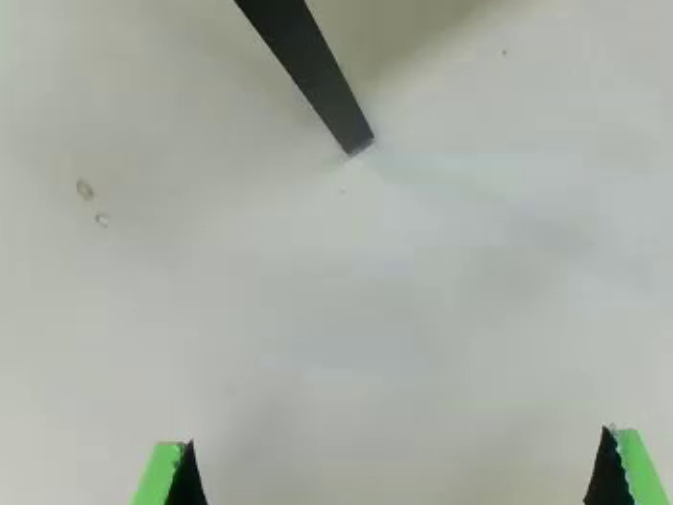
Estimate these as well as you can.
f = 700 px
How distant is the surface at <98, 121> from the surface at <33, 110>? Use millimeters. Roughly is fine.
~33mm
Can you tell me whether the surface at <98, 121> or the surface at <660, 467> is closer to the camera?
the surface at <660, 467>
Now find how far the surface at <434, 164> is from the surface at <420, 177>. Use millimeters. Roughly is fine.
~6mm
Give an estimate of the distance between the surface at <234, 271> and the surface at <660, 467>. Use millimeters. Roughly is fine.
~160mm
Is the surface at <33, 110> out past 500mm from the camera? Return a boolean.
false
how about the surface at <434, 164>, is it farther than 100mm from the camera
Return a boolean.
true
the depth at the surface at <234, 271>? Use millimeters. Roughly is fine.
~240mm
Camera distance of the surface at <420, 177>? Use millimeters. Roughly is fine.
~231mm
